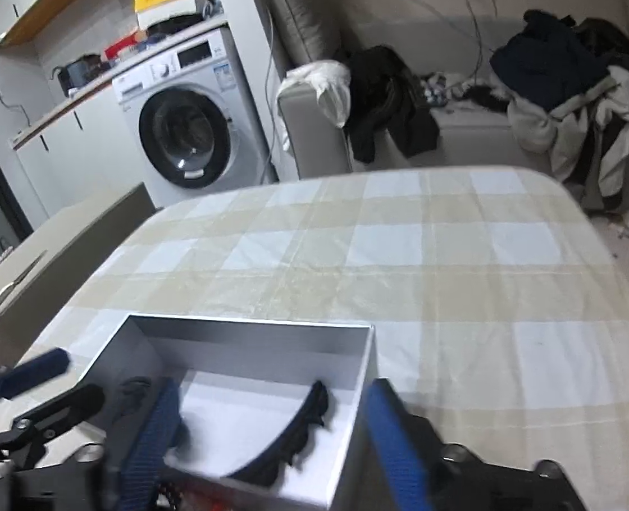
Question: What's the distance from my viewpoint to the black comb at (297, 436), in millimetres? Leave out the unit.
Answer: 185

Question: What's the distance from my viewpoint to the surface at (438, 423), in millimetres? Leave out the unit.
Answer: 183

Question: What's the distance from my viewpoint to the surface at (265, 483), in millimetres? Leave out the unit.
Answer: 166

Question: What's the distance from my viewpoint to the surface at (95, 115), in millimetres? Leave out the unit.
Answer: 1436

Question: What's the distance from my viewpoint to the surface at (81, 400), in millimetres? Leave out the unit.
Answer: 131

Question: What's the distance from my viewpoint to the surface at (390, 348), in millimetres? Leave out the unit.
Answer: 241

